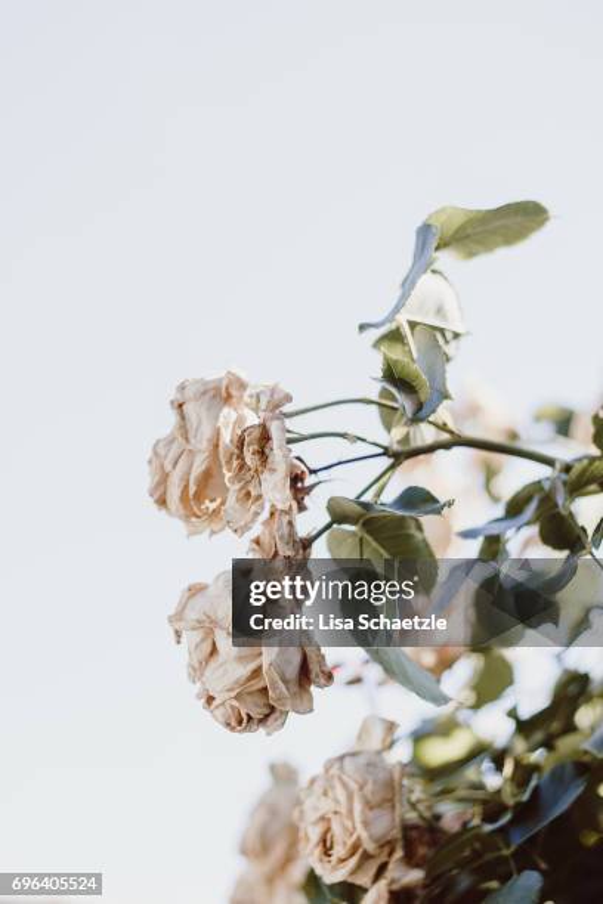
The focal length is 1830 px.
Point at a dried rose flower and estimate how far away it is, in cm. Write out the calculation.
Location: (359, 819)
Edges: (362, 724), (365, 898)
Apparent span = √((365 - 362)² + (898 - 724)²) = 174 px
Actual span ≈ 7.2 cm
Depth = focal length · actual span / apparent span = 1830 · 7.2 / 174 = 75.7 cm
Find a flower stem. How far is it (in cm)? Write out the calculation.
Location: (484, 448)
Edges: (392, 452), (571, 464)
Apparent span = √((571 - 392)² + (464 - 452)²) = 179 px
Actual span ≈ 6.8 cm
Depth = focal length · actual span / apparent span = 1830 · 6.8 / 179 = 69.5 cm
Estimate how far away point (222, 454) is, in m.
0.637
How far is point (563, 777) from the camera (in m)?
0.734
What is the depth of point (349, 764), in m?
0.761
